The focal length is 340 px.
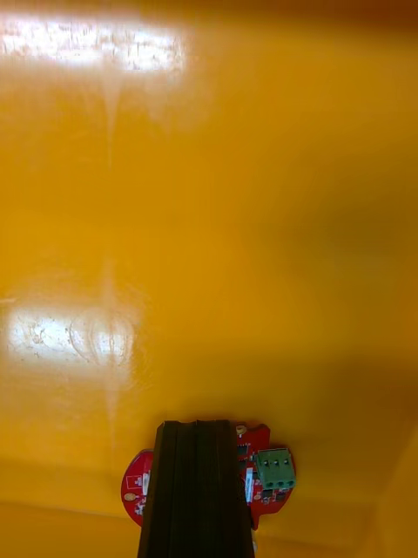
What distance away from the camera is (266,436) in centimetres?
16.6

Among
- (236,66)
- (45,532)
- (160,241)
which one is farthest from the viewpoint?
(45,532)

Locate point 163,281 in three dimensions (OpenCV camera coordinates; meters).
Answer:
(-0.015, 0.004, 0.139)

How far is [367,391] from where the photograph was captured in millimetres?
154

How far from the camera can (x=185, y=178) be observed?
12.2 cm

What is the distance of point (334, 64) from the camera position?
0.105m

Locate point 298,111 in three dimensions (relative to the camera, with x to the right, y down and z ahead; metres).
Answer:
(0.032, -0.052, 0.111)

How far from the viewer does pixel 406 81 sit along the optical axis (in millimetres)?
105

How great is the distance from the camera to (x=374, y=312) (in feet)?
0.453

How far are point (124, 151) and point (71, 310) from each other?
72 millimetres

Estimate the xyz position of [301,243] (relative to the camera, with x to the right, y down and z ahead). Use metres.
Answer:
(0.038, -0.010, 0.129)

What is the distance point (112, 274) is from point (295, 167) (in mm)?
81

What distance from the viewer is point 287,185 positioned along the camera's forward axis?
4.74 inches

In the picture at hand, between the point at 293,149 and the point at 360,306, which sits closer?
the point at 293,149

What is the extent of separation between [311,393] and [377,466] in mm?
61

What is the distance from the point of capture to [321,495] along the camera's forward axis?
18.5 centimetres

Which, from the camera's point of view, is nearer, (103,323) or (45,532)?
(103,323)

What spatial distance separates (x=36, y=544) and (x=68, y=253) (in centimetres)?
18.2

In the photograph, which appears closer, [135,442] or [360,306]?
[360,306]

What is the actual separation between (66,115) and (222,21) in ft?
0.192

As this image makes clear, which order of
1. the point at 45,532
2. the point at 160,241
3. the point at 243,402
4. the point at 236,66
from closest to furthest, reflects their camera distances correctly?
the point at 236,66 < the point at 160,241 < the point at 243,402 < the point at 45,532

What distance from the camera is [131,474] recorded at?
172 mm

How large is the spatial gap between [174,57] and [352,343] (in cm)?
12.8
